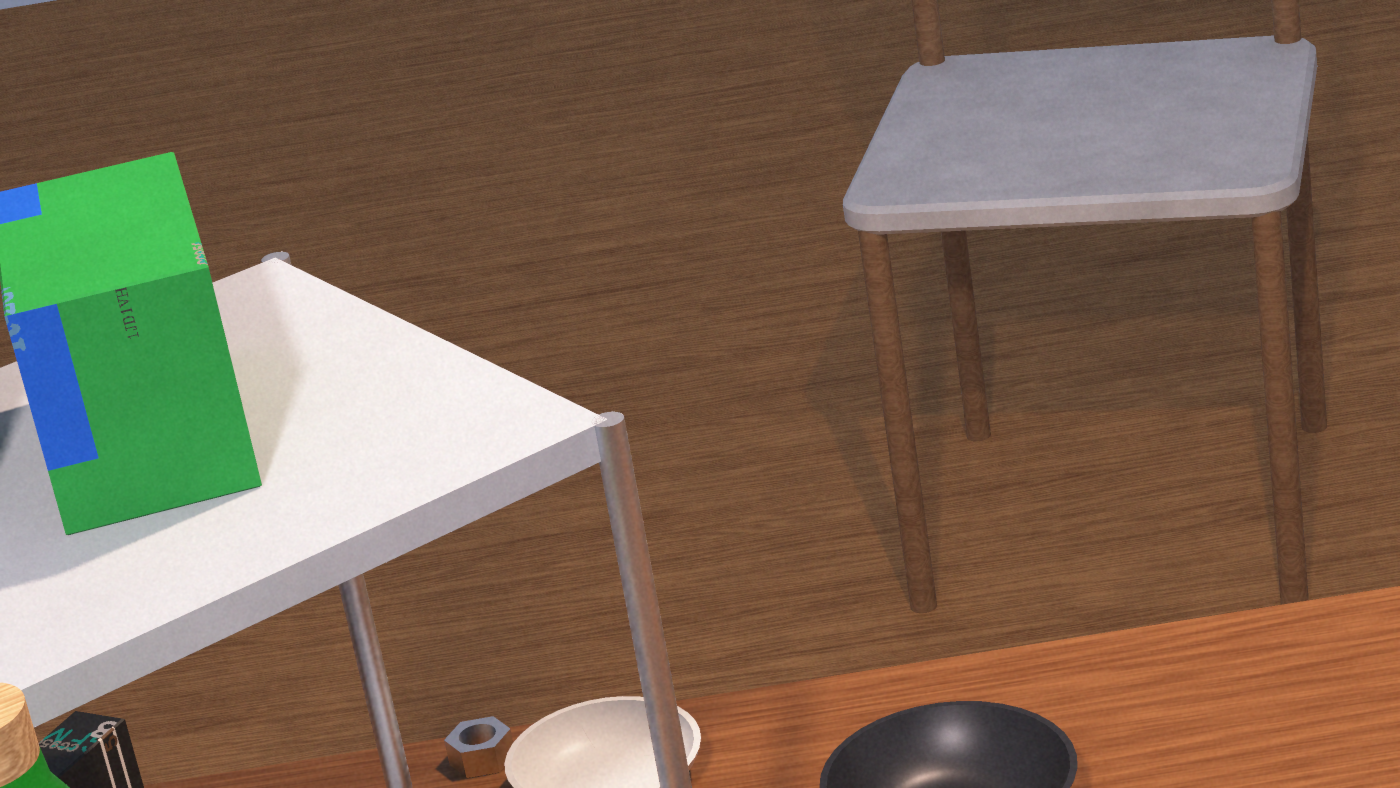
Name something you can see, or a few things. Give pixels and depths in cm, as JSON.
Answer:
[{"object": "box", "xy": [121, 344], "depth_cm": 92.6}]

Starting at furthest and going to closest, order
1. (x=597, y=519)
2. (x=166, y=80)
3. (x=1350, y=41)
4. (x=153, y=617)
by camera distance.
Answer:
(x=166, y=80) → (x=1350, y=41) → (x=597, y=519) → (x=153, y=617)

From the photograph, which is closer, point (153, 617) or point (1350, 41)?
point (153, 617)

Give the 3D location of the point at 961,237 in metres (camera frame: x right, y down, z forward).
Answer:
(0.291, -0.174, 3.257)

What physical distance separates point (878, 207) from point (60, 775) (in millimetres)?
1728

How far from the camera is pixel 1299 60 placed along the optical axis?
3.014m

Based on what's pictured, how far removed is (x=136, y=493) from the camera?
94.7 centimetres

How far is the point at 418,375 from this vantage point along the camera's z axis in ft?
3.341

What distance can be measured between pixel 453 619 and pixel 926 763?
1.990 metres

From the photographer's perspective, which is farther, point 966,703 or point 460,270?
point 460,270

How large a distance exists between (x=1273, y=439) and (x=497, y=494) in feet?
6.593

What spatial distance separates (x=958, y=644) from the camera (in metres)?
2.972

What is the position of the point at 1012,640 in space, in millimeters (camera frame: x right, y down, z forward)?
(316, 249, 2963)

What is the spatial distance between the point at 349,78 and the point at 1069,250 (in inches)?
61.03

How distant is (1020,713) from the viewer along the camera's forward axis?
121.4cm

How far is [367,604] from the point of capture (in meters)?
1.203

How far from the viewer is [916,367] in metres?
3.564

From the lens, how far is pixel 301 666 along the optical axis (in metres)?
3.136
